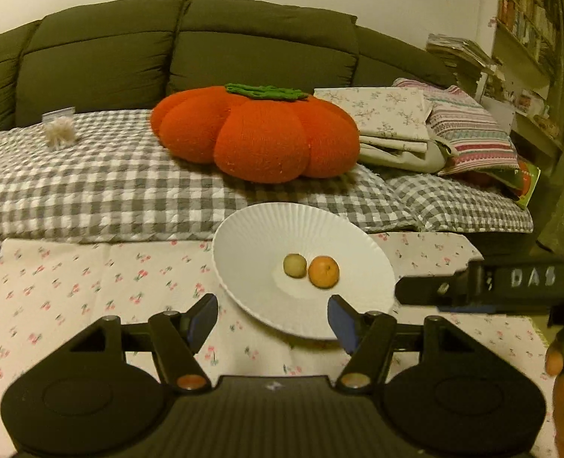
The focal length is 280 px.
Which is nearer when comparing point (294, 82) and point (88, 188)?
point (88, 188)

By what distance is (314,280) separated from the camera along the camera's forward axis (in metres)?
0.310

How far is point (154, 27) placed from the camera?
0.609m

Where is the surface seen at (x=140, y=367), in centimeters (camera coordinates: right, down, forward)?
(-12.2, 12.0, 19.8)

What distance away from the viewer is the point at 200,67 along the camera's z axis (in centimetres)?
69.2

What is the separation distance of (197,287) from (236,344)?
0.079 meters

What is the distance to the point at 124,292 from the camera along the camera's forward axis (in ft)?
0.855

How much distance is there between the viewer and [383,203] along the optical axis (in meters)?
0.447

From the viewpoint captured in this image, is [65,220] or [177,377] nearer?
[177,377]

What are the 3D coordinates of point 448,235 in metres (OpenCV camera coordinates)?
(0.303, 0.011, 0.442)

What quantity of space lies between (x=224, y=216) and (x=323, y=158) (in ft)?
0.512

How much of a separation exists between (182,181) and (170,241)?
0.084m

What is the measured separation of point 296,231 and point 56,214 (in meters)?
0.327

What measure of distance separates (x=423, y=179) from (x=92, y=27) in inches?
40.98

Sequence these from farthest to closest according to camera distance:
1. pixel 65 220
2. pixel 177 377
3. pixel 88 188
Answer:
pixel 88 188 > pixel 65 220 > pixel 177 377

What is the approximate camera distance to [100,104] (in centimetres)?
61.9

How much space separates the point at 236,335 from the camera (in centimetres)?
24.5

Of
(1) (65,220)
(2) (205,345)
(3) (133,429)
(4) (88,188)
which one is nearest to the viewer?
(3) (133,429)

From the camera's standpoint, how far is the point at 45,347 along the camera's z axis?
0.178m

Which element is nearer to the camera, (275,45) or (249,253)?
(249,253)

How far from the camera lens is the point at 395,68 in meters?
0.831

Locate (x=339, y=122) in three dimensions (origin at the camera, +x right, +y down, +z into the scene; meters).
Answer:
(0.088, -0.163, 0.399)

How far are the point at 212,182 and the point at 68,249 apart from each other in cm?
21.8
